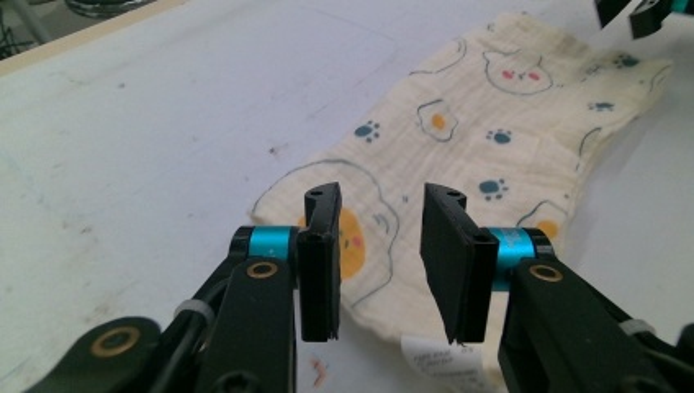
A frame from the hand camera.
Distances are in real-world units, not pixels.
### Can you estimate how far the point at x=66, y=120 is from the point at x=180, y=293? Roughly is fine.
Approx. 184 mm.

### Can you estimate how far the point at x=382, y=194 is from the point at x=233, y=33? Roughly is fine.
Approx. 244 mm.

### Can you estimate how far the point at x=138, y=87 is from the point at x=138, y=218? Roughly is fine.
Approx. 138 mm.

### The point at x=180, y=293 or the point at x=110, y=174: which one is nearer the camera?
The point at x=180, y=293.

### Could you estimate how far the point at x=138, y=218 is from the camera? Roughly is fine.
Approx. 202 mm.

### what is distance of the point at x=382, y=194 to the camera
Roughly is fine.
Approx. 195 mm.

